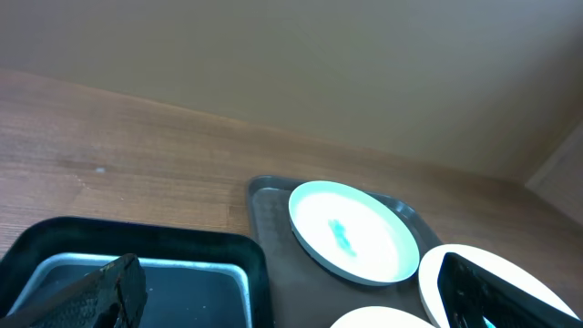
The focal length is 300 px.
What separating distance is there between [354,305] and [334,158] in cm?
34.6

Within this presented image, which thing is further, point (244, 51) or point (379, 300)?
point (244, 51)

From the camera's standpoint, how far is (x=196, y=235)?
0.273m

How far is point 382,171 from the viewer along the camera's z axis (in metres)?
0.636

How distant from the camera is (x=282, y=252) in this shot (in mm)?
340

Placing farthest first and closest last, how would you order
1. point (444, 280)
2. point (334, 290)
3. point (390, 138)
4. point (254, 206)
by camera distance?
1. point (390, 138)
2. point (254, 206)
3. point (334, 290)
4. point (444, 280)

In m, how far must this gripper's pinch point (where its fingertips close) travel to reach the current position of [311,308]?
0.223

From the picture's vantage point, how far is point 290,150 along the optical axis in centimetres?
57.5

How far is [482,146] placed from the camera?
0.799 meters

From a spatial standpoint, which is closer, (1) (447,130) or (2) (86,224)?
(2) (86,224)

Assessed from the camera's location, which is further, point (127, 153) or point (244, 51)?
point (244, 51)

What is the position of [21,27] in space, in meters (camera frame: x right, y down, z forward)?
(-0.431, -0.217, 0.467)

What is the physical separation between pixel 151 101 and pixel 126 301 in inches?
21.29

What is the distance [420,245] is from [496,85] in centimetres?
50.1

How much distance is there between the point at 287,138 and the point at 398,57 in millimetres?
288

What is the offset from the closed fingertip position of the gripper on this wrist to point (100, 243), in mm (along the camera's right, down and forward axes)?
(-165, 35, 159)

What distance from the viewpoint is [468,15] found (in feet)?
1.958

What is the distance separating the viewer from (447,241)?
482 mm

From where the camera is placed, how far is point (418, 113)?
2.307 ft

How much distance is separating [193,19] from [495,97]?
0.707 meters

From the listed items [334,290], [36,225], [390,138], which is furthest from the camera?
[390,138]

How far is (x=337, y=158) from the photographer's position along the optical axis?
0.619 meters

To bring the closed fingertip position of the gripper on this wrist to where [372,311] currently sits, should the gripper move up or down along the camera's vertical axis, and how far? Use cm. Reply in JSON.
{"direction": "down", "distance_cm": 11.0}

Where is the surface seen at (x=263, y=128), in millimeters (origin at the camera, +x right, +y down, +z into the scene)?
(-60, -77, 626)

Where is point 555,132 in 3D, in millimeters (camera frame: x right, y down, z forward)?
(741, -89, 824)

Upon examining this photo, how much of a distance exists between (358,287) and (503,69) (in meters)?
0.652

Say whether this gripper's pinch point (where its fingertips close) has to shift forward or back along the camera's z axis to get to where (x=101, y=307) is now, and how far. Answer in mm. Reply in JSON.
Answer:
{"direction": "back", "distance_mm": 20}
